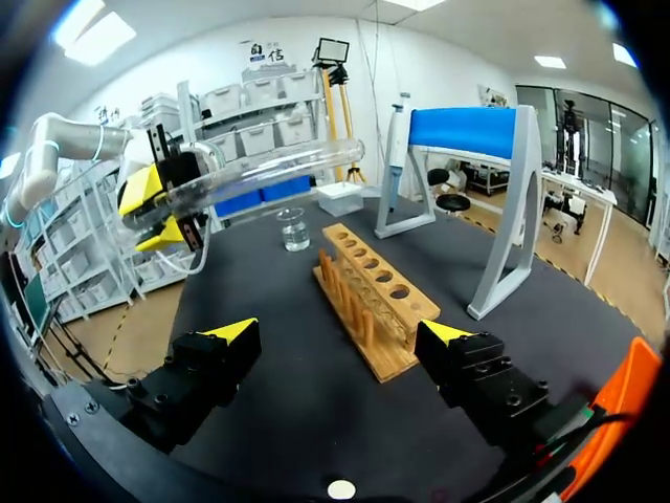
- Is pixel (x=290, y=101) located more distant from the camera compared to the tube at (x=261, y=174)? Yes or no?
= Yes
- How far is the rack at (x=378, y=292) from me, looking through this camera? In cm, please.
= 21.8
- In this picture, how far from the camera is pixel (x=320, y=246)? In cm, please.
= 49.6
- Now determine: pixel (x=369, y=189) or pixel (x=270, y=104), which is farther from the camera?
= pixel (x=270, y=104)
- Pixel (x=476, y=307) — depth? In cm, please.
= 24.8
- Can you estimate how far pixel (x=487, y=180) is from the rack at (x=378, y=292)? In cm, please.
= 322.8
